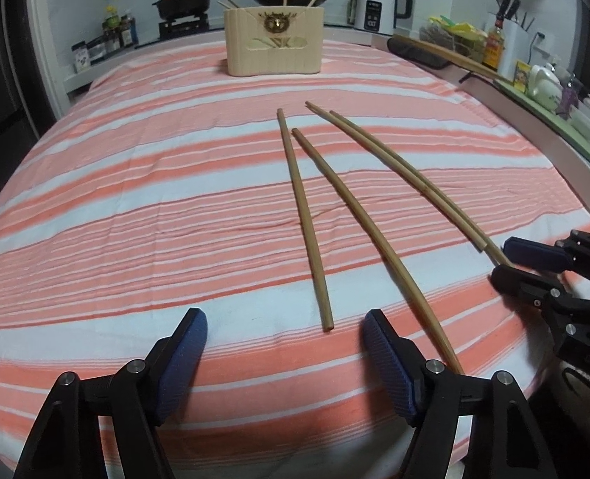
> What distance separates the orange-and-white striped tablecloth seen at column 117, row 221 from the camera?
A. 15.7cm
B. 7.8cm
A
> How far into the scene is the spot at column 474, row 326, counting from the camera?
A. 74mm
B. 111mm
B
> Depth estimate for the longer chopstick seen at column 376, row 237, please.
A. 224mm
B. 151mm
B
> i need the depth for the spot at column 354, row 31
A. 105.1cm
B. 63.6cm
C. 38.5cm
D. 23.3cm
B
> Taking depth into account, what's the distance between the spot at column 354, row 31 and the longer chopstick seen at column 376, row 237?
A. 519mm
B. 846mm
B
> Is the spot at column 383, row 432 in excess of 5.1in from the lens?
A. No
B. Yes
A
